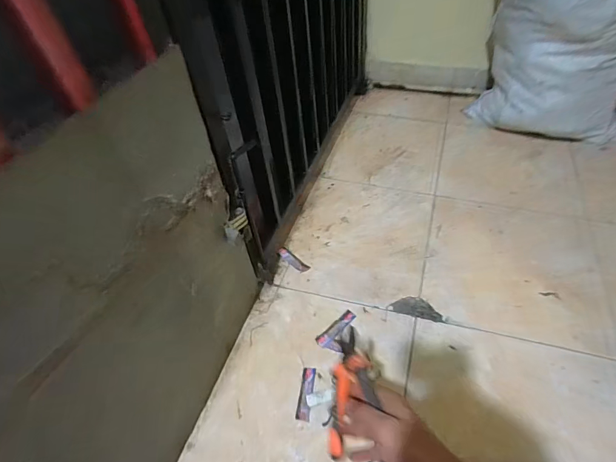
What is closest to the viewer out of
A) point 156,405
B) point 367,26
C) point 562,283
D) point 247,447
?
point 156,405

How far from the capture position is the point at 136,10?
0.397 metres

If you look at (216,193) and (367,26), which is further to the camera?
(367,26)

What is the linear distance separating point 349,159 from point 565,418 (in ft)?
2.795

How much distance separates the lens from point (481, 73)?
50.93 inches

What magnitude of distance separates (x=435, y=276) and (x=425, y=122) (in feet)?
2.337

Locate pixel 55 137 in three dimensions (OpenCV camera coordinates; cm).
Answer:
(-21.7, -8.2, 34.7)

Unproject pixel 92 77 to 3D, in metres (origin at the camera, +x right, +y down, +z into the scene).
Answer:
(-0.198, -0.144, 0.368)

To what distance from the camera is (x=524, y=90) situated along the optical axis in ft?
3.495

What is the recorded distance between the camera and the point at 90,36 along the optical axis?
35.9 cm

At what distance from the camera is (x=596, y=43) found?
36.00 inches

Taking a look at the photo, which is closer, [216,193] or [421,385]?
[216,193]

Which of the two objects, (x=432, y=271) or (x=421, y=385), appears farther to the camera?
(x=432, y=271)

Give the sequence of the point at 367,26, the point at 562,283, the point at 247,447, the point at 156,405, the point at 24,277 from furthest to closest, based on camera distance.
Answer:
the point at 367,26 > the point at 562,283 > the point at 247,447 > the point at 156,405 > the point at 24,277

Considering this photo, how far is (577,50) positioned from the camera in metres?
0.939

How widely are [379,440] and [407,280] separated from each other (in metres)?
0.513

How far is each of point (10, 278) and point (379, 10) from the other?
1388 mm

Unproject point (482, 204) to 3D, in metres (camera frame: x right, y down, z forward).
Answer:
(0.486, -0.073, 0.968)

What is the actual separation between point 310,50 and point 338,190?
0.375 meters

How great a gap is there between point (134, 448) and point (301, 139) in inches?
27.40

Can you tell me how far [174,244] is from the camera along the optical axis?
51.2 centimetres

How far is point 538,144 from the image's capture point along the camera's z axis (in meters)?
1.135

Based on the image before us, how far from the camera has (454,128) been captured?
1.246m
